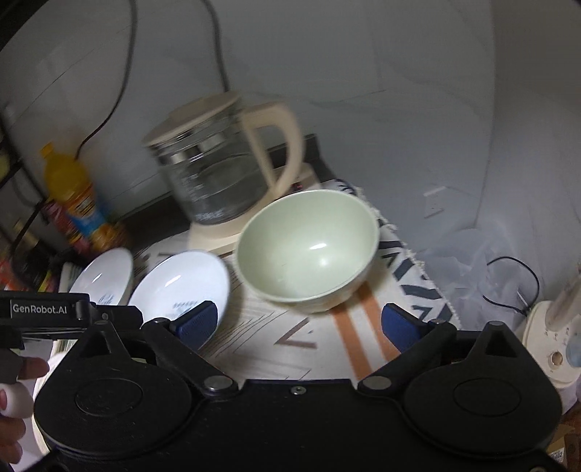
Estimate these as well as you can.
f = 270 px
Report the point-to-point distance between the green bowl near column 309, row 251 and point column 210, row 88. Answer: It's about 323 mm.
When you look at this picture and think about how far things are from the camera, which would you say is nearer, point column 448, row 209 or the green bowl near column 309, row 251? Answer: The green bowl near column 309, row 251, by the look of it.
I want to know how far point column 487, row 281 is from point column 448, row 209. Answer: My estimate is 266 mm.
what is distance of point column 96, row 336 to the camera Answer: 69 mm.
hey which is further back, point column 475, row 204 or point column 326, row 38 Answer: Looks like point column 475, row 204.
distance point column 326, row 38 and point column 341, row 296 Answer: I get 430 mm.
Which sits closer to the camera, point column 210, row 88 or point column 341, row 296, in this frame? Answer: That would be point column 341, row 296.
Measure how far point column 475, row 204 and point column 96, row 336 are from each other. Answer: About 994 mm.
